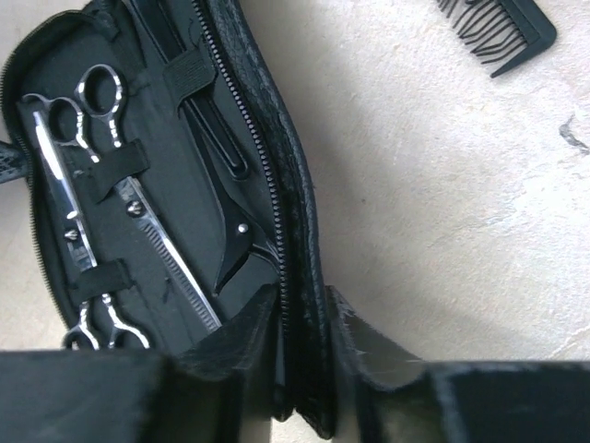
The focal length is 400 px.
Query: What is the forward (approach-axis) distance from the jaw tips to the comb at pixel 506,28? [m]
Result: 0.065 m
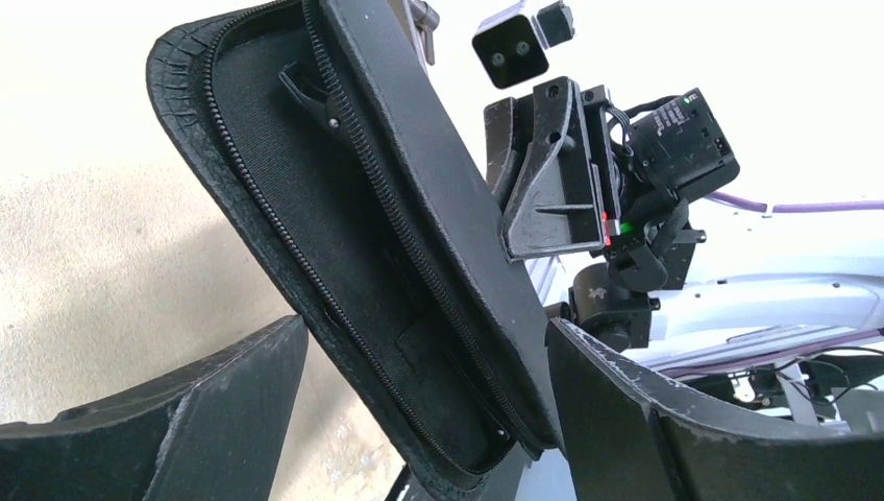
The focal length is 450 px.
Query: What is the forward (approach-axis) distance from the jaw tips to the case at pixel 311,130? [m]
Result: 0.046 m
